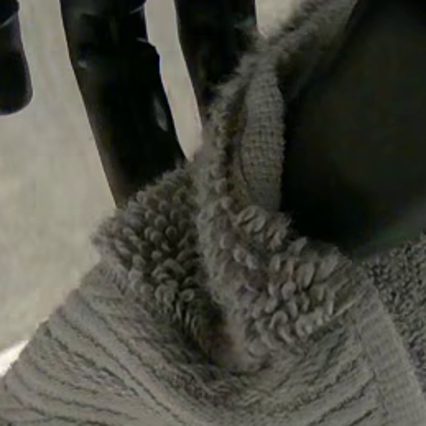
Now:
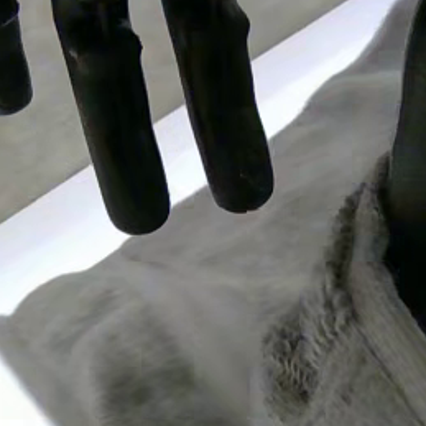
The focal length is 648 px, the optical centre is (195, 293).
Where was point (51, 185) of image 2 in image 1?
out of view
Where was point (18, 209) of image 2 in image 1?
out of view
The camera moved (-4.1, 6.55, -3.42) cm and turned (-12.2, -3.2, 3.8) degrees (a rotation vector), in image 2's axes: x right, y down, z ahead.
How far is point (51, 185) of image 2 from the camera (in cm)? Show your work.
In image 1: out of view, so can't triangulate
Depth by eye ≈ 68.0 cm
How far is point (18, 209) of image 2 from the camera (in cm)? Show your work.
In image 1: out of view, so can't triangulate
Depth by eye ≈ 67.5 cm
